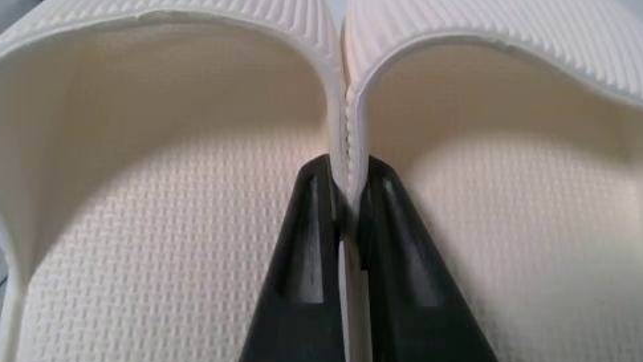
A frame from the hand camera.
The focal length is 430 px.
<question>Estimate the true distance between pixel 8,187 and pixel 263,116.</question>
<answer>4.5 inches</answer>
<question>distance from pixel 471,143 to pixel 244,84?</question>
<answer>4.5 inches</answer>
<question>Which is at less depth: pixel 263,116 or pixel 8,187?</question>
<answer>Pixel 8,187</answer>
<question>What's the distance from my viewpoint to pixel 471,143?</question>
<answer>7.9 inches</answer>
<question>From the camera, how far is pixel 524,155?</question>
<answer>7.7 inches</answer>
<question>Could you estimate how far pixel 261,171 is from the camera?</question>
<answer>8.3 inches</answer>
